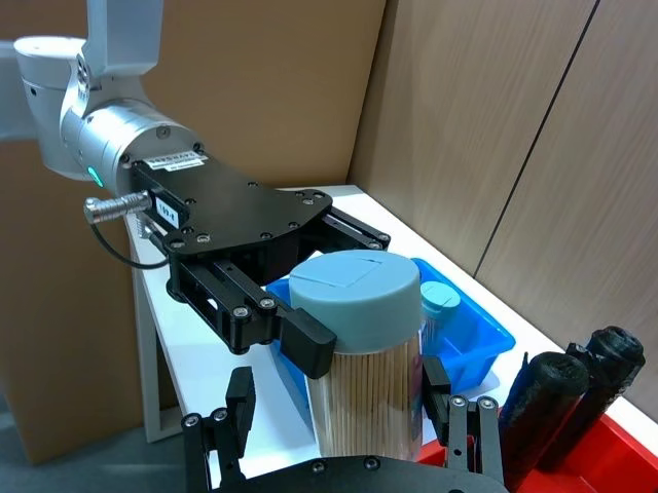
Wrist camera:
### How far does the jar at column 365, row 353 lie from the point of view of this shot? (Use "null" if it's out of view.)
137 mm

